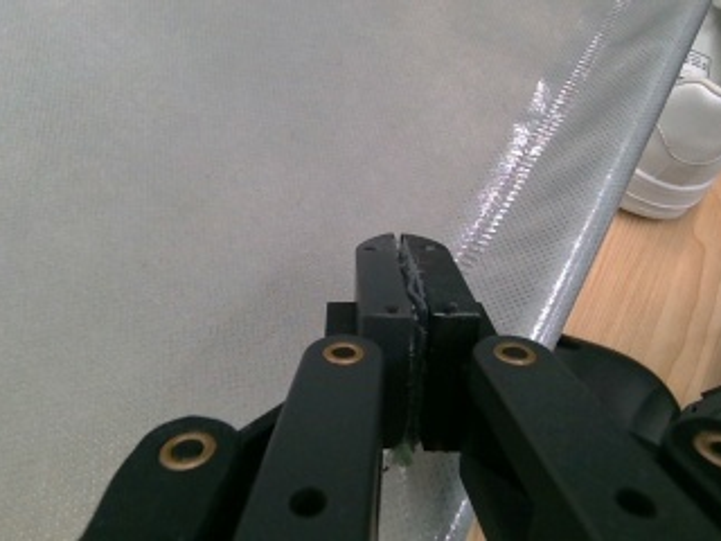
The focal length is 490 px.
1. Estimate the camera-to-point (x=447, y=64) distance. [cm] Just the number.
15.8
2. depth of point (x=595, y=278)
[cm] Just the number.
34.2
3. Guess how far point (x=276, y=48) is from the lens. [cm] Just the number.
15.8
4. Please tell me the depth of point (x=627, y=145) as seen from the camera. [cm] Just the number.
12.8
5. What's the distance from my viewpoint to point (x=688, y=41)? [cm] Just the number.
15.0
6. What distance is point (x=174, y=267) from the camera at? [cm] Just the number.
13.3
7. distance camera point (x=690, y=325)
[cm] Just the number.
33.0
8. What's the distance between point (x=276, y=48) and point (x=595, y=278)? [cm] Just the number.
27.6
